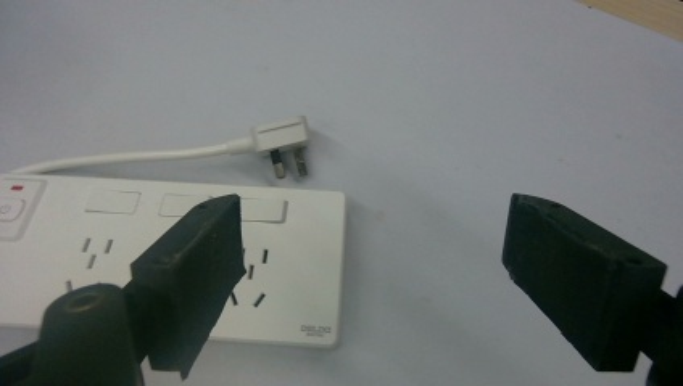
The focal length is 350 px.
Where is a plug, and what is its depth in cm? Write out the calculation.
Location: (277, 137)
Opposite edges: (278, 121), (283, 177)
Size in pixels = sqrt((283 - 278)^2 + (177 - 121)^2) = 56 px
Physical size ≈ 3.7 cm
Depth = focal length * physical size / size in pixels = 350 * 3.7 / 56 = 23.1 cm
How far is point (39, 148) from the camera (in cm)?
24.9
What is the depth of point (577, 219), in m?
0.079
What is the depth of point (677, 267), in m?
0.212
